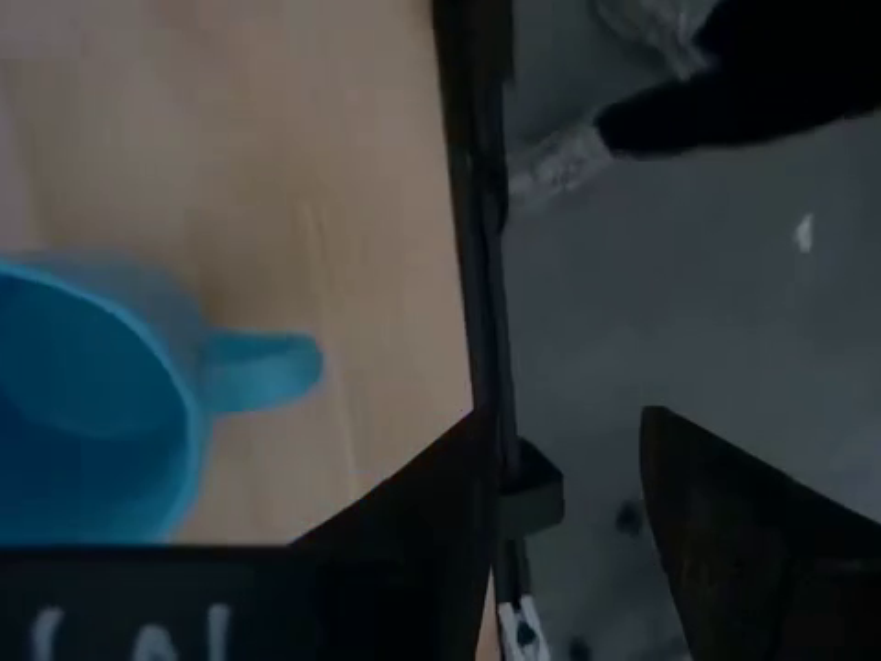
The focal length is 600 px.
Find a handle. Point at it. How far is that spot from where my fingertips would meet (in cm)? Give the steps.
Where the fingertips would meet: at (580, 440), depth ≈ 11.0 cm
Handle: at (261, 368), depth ≈ 16.6 cm
Ahead = object depth − fingertip depth = 16.6 − 11.0 = 5.6 cm
Right of the fingertips ≈ -8.4 cm
Down from the fingertips ≈ -1.0 cm
Distance = √(ahead² + right² + down²) = √(5.6² + (-8.4)² + (-1.0)²) = 10.1 cm
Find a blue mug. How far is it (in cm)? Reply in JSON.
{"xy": [90, 375], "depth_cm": 22.1}
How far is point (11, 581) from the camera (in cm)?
3.4
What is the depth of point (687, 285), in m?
1.315
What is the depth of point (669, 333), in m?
1.328
